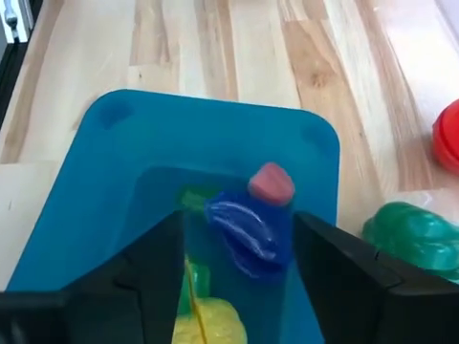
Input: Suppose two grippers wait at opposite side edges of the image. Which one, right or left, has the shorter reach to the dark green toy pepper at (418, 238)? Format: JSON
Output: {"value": "right"}
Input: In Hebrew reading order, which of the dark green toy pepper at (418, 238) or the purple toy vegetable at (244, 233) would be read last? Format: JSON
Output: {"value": "the purple toy vegetable"}
